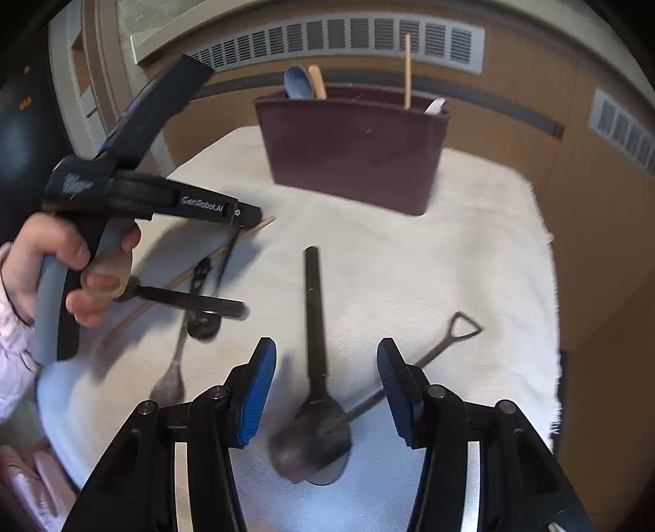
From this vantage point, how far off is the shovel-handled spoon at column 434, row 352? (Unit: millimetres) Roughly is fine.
The shovel-handled spoon at column 434, row 352 lies at roughly 144 millimeters from the camera.

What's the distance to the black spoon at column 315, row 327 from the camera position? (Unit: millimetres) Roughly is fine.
The distance from the camera to the black spoon at column 315, row 327 is 161 millimeters.

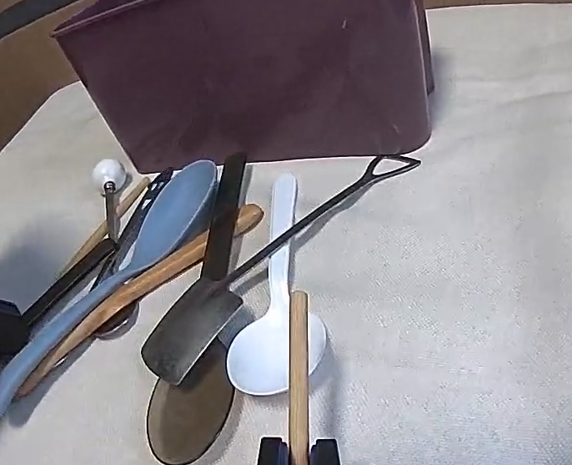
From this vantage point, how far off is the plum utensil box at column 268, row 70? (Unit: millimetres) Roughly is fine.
The plum utensil box at column 268, row 70 lies at roughly 230 millimeters from the camera.

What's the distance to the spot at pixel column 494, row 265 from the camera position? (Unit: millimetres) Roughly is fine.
The distance from the camera to the spot at pixel column 494, row 265 is 177 millimeters.

